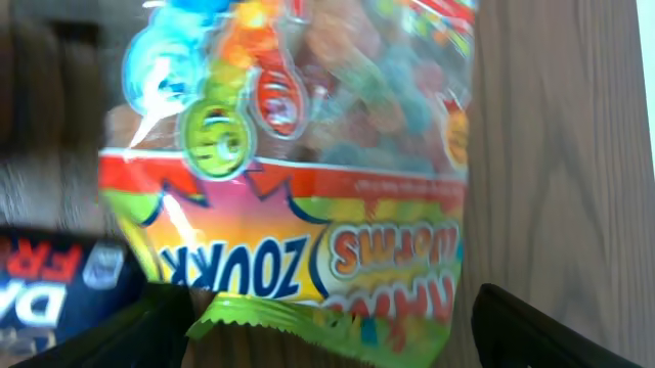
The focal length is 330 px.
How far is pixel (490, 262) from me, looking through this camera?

~17.0 cm.

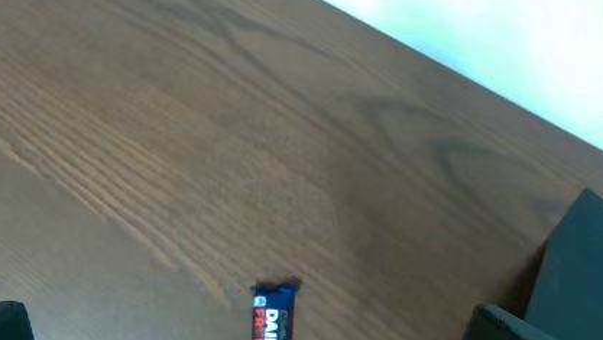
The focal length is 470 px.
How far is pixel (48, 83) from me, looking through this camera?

~45.8 cm.

